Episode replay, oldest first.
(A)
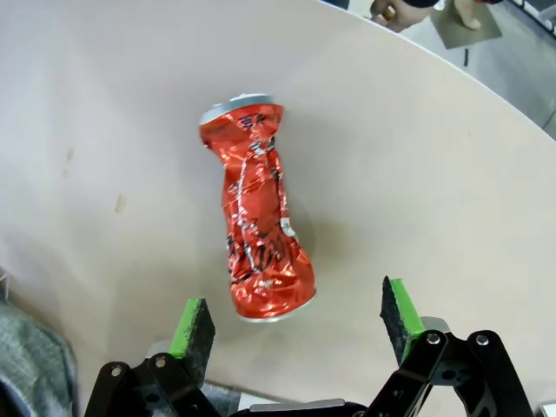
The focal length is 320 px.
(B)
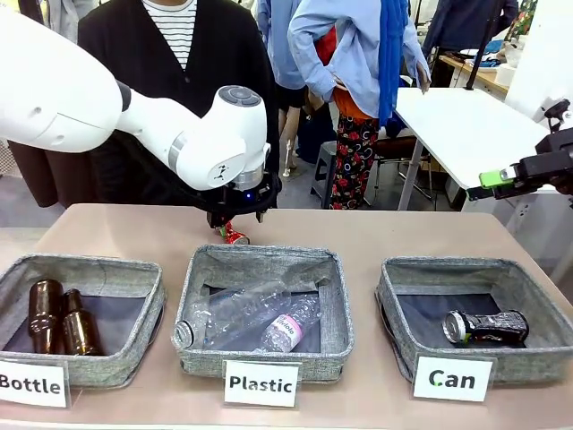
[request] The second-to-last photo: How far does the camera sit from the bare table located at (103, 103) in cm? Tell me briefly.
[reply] Maybe 19.8 cm.
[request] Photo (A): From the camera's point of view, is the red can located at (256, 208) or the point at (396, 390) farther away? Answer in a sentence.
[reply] The red can located at (256, 208) is further away.
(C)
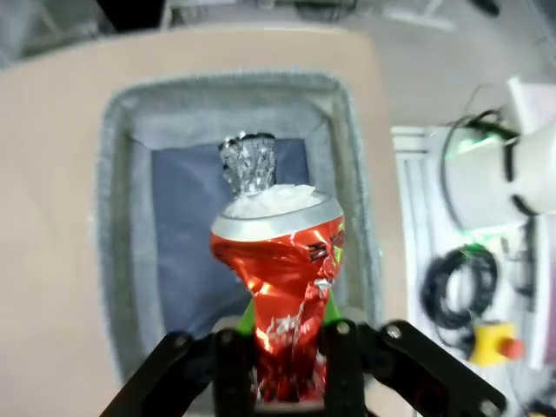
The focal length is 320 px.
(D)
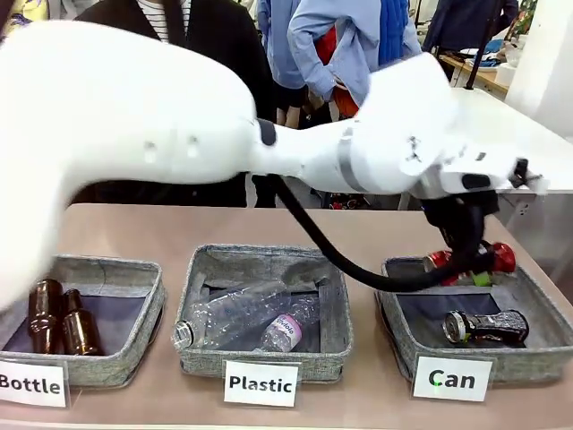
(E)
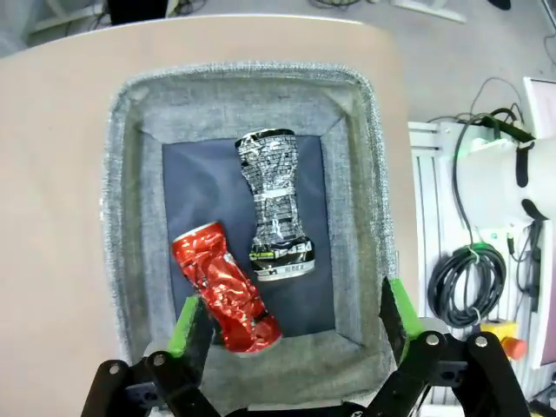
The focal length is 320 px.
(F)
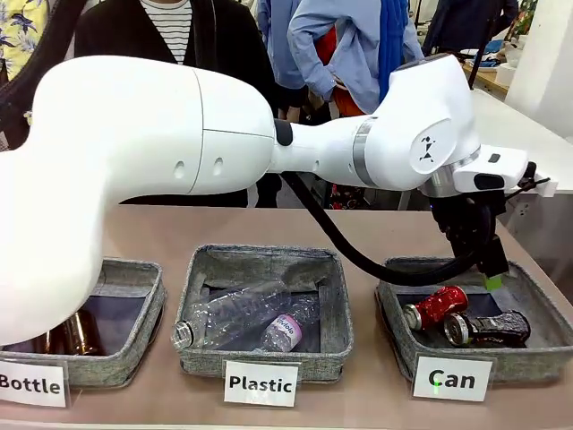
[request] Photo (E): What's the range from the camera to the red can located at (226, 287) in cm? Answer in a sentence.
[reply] It's about 26.2 cm away.
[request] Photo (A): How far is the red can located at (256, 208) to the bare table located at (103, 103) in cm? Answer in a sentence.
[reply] I'd say 14.3 cm.
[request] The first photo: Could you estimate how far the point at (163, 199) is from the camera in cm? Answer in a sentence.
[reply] It's roughly 20.7 cm from the lens.
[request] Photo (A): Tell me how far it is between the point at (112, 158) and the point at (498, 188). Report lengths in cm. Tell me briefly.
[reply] ~29.9 cm
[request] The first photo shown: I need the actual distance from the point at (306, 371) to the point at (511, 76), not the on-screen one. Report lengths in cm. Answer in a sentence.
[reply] They're about 142.7 cm apart.
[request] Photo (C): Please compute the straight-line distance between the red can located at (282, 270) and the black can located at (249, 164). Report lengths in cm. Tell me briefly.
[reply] ~18.0 cm
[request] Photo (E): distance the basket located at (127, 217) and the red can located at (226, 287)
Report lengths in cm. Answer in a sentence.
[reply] It's about 10.4 cm.
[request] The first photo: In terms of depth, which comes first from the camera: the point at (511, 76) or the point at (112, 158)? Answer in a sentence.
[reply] The point at (112, 158) is nearer.
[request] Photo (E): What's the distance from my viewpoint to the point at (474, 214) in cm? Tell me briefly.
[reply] Roughly 44.2 cm from the viewpoint.
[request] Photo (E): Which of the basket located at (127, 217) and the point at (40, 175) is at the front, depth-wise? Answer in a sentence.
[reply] That's the basket located at (127, 217).
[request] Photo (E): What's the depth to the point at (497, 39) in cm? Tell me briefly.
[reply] Roughly 138.3 cm.
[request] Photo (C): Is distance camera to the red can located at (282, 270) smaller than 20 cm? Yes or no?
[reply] Yes.
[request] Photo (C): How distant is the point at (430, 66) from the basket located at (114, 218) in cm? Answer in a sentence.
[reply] It's about 163.5 cm.
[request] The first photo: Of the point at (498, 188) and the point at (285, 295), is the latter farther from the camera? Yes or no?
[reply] No.
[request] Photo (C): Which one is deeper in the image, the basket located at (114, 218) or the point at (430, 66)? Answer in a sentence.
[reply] It's the point at (430, 66).
